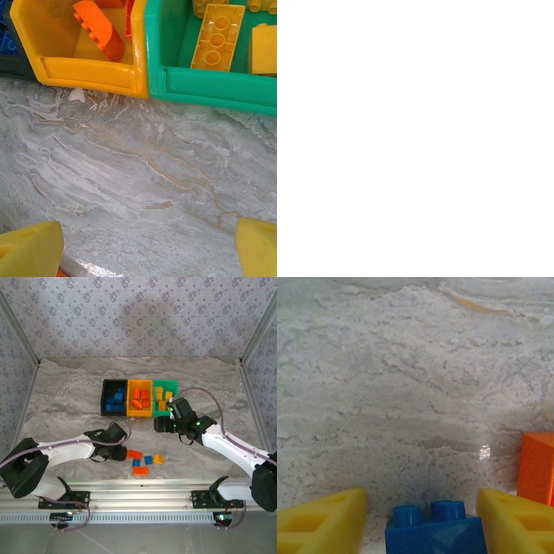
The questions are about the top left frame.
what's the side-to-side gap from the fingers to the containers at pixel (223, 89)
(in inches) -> 2.2 inches to the right
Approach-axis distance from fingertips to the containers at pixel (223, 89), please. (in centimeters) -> 10.1 centimeters
